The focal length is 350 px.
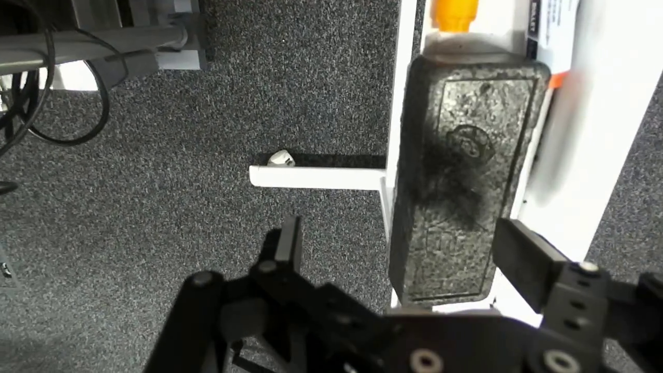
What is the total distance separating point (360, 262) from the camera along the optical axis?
3.938 feet

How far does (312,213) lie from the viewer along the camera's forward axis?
1.123m

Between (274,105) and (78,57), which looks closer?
(78,57)

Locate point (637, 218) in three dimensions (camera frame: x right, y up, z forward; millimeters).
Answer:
(940, -98, 1069)

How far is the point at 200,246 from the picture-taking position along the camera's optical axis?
3.967ft

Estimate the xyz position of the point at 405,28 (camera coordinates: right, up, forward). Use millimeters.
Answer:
(162, 323, 725)

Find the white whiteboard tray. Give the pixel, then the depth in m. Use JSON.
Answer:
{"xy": [595, 182], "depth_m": 0.167}

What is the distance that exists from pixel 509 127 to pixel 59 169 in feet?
4.348

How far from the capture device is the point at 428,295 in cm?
18.8

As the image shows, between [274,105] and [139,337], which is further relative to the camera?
[139,337]

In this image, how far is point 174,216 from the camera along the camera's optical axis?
3.805 feet

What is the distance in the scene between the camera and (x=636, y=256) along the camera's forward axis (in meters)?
1.127

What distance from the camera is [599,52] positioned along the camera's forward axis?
0.144 metres

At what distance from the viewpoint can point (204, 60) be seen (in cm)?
87.6

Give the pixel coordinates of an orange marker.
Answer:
(456,13)

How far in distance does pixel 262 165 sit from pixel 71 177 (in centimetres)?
61.6

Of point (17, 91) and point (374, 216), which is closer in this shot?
point (17, 91)

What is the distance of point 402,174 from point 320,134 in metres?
0.848

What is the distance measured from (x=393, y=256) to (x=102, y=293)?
1.490 m
